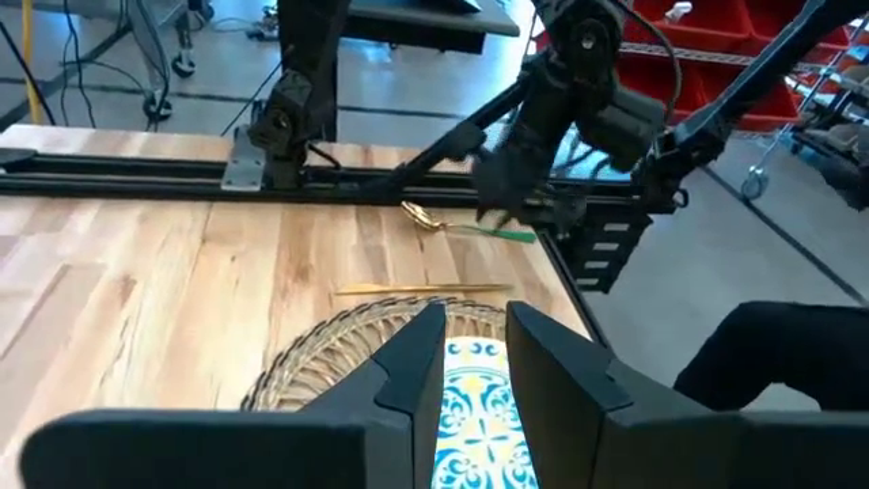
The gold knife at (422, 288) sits 53 cm from the camera.
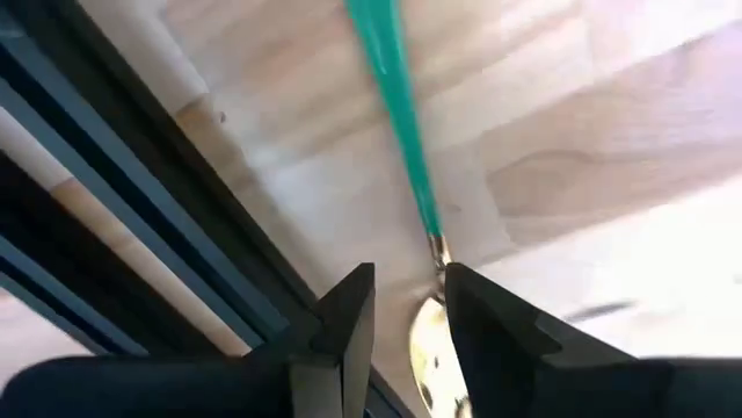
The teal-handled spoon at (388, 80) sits 10 cm from the camera.
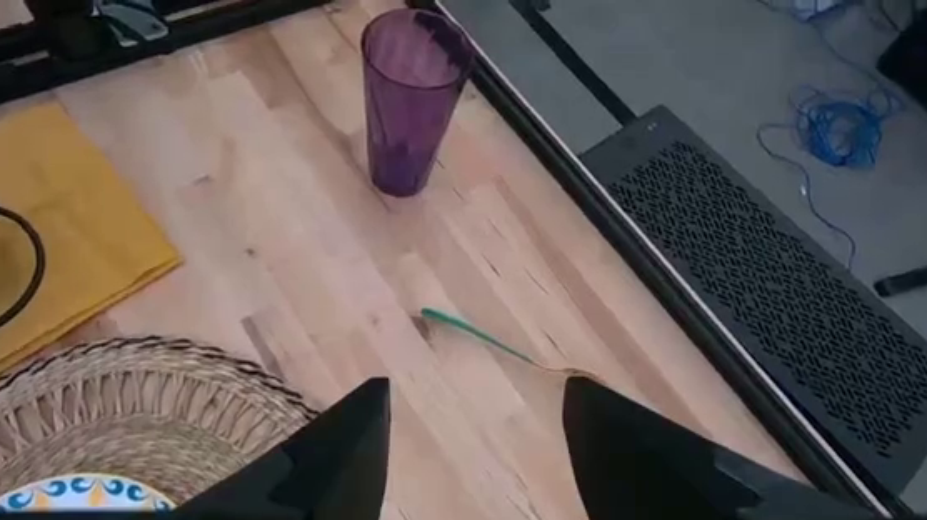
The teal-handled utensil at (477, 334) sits 50 cm from the camera.
